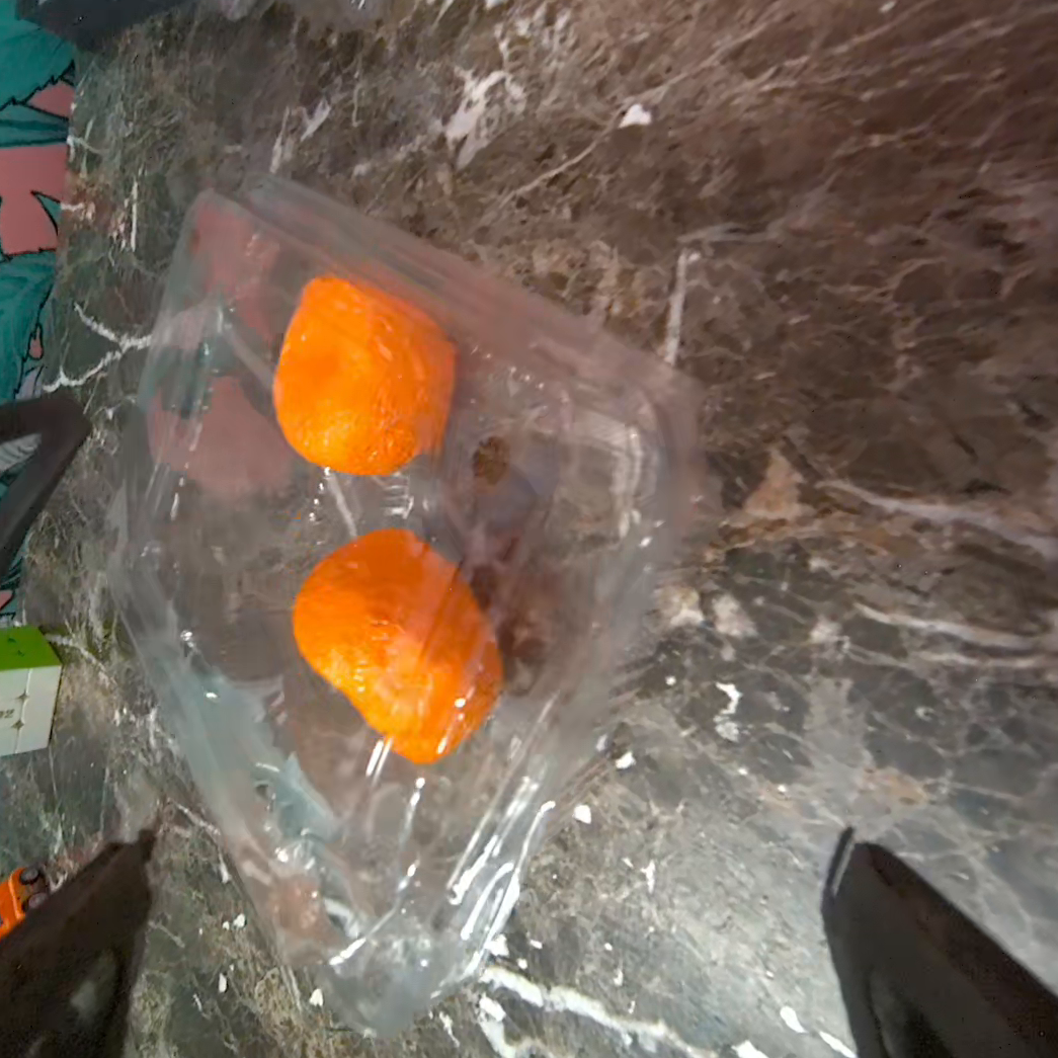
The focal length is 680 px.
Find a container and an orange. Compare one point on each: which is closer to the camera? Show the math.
Container: at (384, 847), depth ≈ 23.2 cm
Orange: at (390, 625), depth ≈ 18.1 cm
Compare the depths: 18.1 < 23.2
Closer to the camera: orange
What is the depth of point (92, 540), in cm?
41.0
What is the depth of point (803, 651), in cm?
15.1
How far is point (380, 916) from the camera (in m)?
0.232
